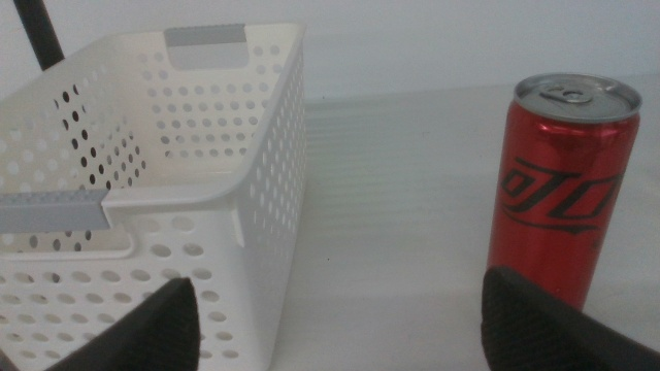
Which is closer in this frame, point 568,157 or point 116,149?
point 568,157

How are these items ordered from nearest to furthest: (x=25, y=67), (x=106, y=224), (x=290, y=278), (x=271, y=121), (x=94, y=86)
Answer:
1. (x=106, y=224)
2. (x=271, y=121)
3. (x=290, y=278)
4. (x=94, y=86)
5. (x=25, y=67)

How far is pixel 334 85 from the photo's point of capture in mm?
644

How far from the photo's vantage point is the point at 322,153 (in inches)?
20.17

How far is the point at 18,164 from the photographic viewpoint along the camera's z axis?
0.305 m

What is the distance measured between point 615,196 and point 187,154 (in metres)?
0.375

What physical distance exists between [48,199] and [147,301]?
0.370 feet

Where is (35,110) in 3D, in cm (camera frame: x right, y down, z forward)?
(-20.2, -5.1, 32.2)

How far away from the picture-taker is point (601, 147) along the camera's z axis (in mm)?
201

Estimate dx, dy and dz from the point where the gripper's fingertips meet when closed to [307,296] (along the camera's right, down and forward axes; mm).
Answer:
(-20, 49, 214)

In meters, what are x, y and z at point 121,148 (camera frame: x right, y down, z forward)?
(-0.187, -0.032, 0.421)

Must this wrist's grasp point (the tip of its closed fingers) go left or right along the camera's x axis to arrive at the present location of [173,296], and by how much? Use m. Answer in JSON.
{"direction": "left", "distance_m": 0.038}

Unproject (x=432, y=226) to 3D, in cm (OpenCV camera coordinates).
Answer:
(8.5, 3.5, 38.7)

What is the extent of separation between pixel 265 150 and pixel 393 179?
237mm

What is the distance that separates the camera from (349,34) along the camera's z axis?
605 mm

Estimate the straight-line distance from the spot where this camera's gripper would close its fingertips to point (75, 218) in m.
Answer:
0.126

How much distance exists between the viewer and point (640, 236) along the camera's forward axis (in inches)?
13.80

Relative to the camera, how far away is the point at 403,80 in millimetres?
637

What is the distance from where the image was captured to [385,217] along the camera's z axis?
1.322ft

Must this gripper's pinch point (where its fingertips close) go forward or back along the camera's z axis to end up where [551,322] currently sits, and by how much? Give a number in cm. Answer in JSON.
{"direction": "back", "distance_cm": 3.1}

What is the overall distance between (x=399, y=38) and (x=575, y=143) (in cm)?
43.9

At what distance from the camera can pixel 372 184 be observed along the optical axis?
44.9 cm

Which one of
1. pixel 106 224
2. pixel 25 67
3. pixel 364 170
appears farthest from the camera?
pixel 25 67

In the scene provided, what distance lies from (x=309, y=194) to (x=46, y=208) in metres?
0.275

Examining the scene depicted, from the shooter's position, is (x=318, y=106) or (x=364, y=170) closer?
(x=364, y=170)

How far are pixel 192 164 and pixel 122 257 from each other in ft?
0.924

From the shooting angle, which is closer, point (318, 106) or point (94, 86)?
point (94, 86)
